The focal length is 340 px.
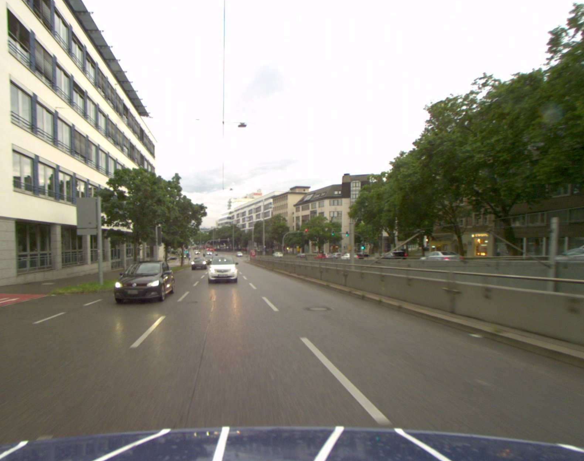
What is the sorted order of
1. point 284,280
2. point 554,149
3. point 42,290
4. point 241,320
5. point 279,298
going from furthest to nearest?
point 554,149, point 284,280, point 42,290, point 279,298, point 241,320

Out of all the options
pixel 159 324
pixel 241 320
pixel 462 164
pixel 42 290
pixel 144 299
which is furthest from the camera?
pixel 462 164

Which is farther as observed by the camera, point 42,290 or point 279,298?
point 42,290

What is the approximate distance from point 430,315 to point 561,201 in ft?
139

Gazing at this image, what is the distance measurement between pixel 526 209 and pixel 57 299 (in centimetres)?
5126

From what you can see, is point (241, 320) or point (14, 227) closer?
point (241, 320)

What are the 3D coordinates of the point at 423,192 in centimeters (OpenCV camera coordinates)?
(1649, -474, 4916)

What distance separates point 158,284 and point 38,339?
15.9 feet

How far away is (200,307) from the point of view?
1057 centimetres

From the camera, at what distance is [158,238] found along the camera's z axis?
25.7 m

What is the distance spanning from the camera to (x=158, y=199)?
1825 cm

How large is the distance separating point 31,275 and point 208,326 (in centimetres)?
1521

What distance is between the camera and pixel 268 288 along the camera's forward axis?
16234mm

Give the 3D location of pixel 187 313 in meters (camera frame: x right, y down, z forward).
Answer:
(-3.10, 2.43, 9.35)

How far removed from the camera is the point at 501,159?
3488 centimetres

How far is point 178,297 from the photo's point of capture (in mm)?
13009

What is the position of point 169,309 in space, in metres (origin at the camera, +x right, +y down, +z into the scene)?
(-3.92, 2.48, 9.94)

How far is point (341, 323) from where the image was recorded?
8251 mm

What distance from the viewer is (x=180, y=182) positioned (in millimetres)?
32909

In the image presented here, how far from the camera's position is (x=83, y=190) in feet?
87.5

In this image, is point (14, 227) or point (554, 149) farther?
point (554, 149)

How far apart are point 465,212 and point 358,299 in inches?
1813

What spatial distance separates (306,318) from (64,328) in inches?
237
